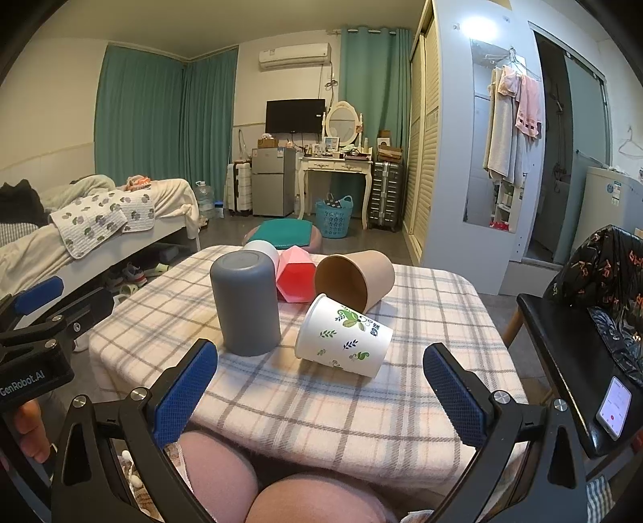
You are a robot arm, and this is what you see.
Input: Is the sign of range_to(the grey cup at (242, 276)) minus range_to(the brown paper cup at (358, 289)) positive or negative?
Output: Negative
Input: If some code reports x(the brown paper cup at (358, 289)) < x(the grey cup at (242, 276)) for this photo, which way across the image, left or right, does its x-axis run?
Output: Left
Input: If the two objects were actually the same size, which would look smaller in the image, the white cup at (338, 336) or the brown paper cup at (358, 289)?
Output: The brown paper cup
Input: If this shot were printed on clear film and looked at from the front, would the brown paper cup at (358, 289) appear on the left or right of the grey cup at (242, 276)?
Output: Right
